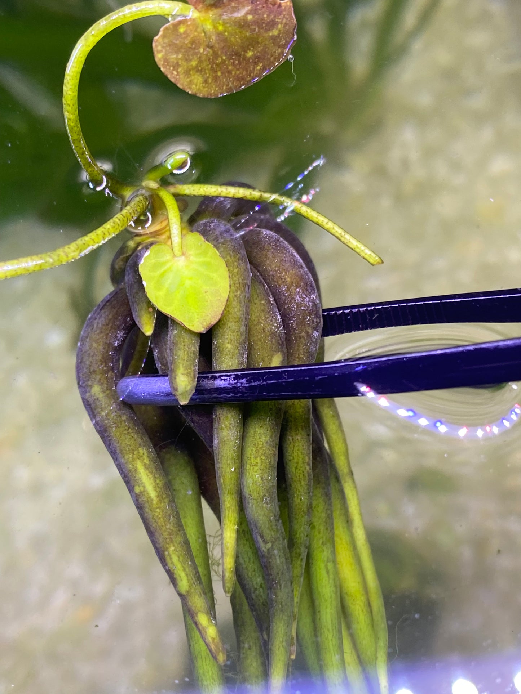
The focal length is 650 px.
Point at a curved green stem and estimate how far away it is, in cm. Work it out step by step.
Pixel: (279, 200)
Edge pixels: (169, 185), (381, 260)
Apparent size = √((381 - 169)² + (260 - 185)²) = 225 px
Physical size ≈ 1.9 cm
Depth = focal length × physical size / apparent size = 650 × 1.9 / 225 = 5.5 cm
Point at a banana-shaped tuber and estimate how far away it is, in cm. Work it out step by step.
Pixel: (137, 458)
Edge pixels: (90, 316), (218, 661)
Apparent size = √((218 - 90)² + (661 - 316)²) = 368 px
Physical size ≈ 3.0 cm
Depth = focal length × physical size / apparent size = 650 × 3.0 / 368 = 5.3 cm
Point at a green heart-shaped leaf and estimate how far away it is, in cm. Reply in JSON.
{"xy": [187, 282], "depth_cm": 5.0}
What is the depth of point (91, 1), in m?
0.07
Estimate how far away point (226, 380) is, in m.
0.05
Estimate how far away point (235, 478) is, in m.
0.05
